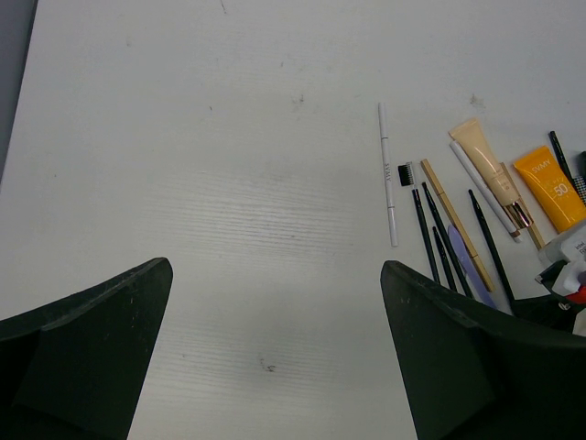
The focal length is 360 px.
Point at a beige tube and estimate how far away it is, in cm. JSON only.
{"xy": [469, 135], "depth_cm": 37.4}
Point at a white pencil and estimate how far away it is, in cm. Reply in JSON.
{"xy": [456, 148], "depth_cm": 37.7}
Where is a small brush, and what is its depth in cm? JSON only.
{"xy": [406, 170], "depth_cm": 37.4}
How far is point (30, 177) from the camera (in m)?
0.352
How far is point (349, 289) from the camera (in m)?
0.357
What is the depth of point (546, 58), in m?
0.398
